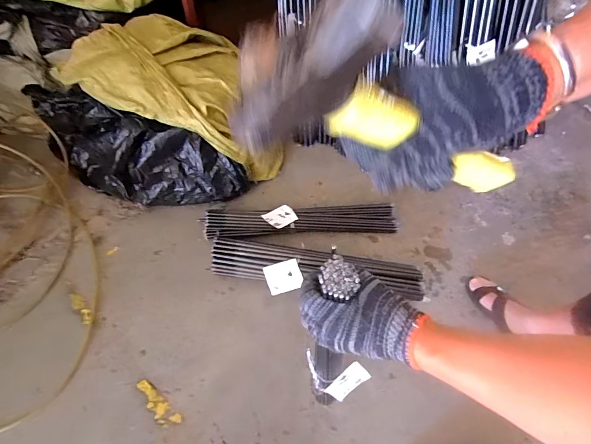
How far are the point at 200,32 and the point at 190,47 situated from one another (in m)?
0.065

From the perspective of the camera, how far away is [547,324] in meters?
0.733

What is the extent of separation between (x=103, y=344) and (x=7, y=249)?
1.424 feet

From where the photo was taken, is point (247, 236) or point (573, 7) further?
point (573, 7)

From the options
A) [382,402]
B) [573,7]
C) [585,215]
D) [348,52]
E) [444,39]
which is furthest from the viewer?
[573,7]

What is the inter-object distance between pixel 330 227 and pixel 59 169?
911 millimetres

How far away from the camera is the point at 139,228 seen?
1054 millimetres

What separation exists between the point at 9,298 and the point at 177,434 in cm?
57.7

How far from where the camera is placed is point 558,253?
1046 millimetres

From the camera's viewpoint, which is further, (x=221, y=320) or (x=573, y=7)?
(x=573, y=7)

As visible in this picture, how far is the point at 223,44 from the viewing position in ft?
3.573

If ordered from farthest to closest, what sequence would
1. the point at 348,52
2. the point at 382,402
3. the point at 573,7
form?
the point at 573,7 → the point at 382,402 → the point at 348,52

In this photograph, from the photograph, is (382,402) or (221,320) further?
(221,320)

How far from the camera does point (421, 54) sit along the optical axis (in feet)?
3.302

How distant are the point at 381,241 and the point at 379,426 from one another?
49.8 centimetres

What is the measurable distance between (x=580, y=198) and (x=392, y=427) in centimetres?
100.9

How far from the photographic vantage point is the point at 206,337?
88.6cm

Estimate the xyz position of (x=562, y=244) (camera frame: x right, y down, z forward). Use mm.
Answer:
(823, 69, 1068)

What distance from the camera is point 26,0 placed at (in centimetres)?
100.4

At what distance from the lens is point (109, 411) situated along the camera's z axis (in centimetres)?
77.7

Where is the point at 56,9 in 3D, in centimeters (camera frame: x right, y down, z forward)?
(-71.1, -63.1, 103.2)

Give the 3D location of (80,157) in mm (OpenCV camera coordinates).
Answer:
(-708, -211, 1144)

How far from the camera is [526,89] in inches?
8.40
